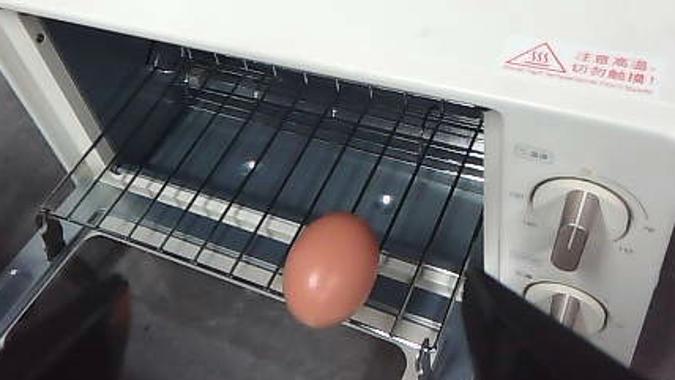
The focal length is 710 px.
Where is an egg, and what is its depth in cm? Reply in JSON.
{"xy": [330, 275], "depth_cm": 35.0}
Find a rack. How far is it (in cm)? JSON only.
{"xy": [216, 153], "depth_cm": 52.7}
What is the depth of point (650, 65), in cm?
25.4
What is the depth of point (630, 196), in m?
0.26
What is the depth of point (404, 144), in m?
0.50
